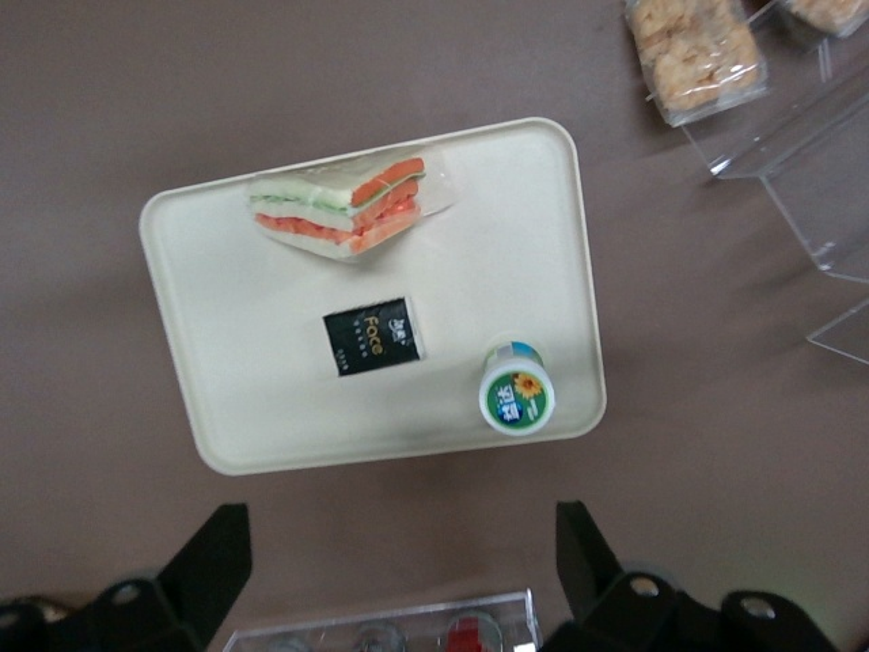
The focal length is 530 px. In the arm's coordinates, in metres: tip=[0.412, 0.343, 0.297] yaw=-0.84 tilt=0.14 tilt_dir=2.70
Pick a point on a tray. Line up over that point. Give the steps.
Tray: at (493, 270)
Spot straight below the gripper: (477, 324)
Offset right in the image ≈ 0.013 m
Offset up in the image ≈ 0.046 m
Image right, in the arm's axes = (cos(yaw), sin(yaw)) = (cos(-0.84), sin(-0.84)) = (0.667, -0.745)
Image up, in the arm's axes = (-sin(yaw), cos(yaw)) = (0.745, 0.667)
Move = offset right · image right + offset up · image up = 0.013 · (0.667, -0.745) + 0.046 · (0.745, 0.667) = (0.043, 0.021) m
New position = tip + move = (0.412, 0.343) + (0.043, 0.021) = (0.455, 0.364) m
Distance to move = √(0.043² + 0.021²) = 0.048 m
Lined up to begin with (within 0.02 m)? 0.048 ≥ 0.02, so no
